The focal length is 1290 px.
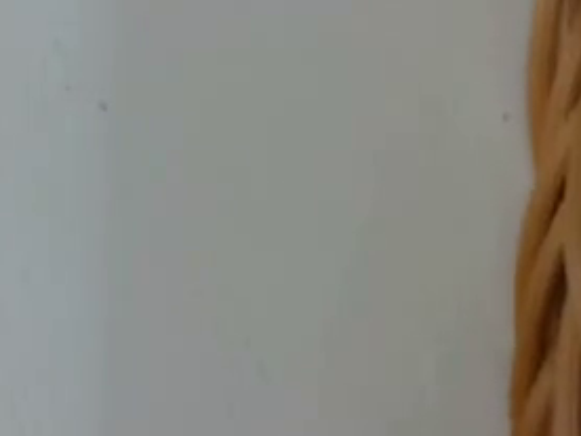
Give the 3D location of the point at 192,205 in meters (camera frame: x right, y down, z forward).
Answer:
(-0.009, -0.001, 0.117)

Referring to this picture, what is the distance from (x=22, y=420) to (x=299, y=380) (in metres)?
0.026

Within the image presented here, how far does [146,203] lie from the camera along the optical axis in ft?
0.380

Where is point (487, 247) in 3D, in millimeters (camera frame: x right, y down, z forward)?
(20, 3, 128)

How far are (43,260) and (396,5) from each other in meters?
0.043

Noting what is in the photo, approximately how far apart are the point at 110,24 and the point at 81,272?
0.87 inches

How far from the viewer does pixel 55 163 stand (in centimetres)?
11.2

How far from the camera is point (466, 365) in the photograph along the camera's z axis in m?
0.126

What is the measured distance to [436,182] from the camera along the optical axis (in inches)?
5.00

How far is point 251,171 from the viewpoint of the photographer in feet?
0.394

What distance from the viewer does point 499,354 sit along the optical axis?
0.127m

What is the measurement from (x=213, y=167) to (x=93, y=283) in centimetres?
1.6

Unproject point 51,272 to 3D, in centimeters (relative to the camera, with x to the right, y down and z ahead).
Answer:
(-2.1, 0.5, 11.2)

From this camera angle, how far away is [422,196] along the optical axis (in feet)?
0.415

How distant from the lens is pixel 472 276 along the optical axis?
0.127 meters

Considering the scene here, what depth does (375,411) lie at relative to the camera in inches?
4.83
